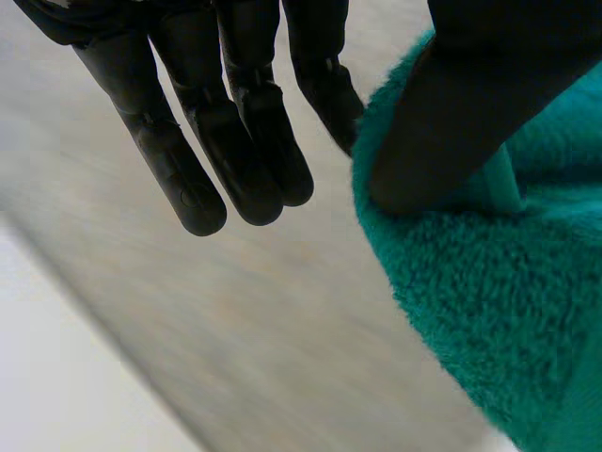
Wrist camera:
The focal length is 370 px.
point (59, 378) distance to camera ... 572 mm
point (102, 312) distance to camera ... 577 mm
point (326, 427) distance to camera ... 529 mm
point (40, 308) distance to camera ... 584 mm
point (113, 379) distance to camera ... 563 mm
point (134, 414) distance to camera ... 561 mm
